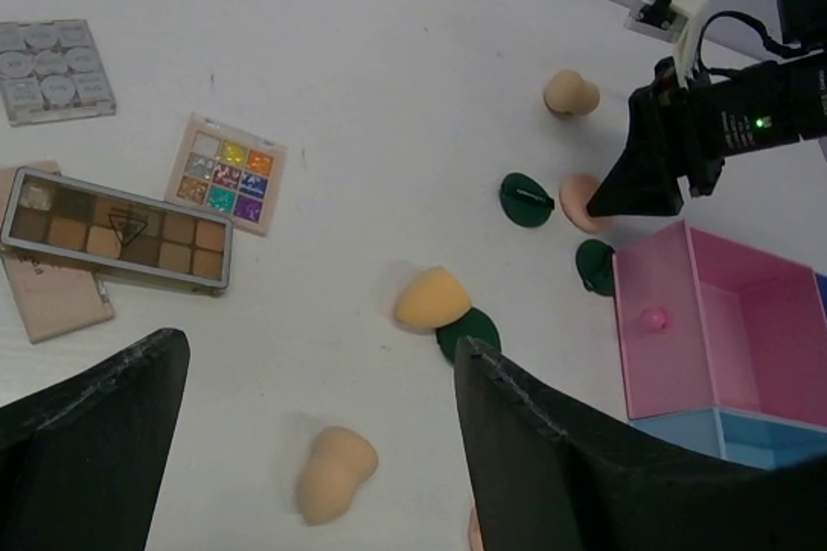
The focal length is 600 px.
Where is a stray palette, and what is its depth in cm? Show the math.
Pixel: (58, 216)
Edges: (8, 205), (229, 257)
Size in the image = √((229 - 8)² + (257 - 205)²) = 227 px
Physical size ≈ 12.7 cm
Distance = focal length × physical size / size in the image = 600 × 12.7 / 227 = 33.6 cm
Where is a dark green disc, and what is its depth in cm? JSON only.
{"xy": [593, 257], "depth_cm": 52.5}
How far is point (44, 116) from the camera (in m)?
0.37
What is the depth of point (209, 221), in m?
0.39
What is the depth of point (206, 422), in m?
0.35
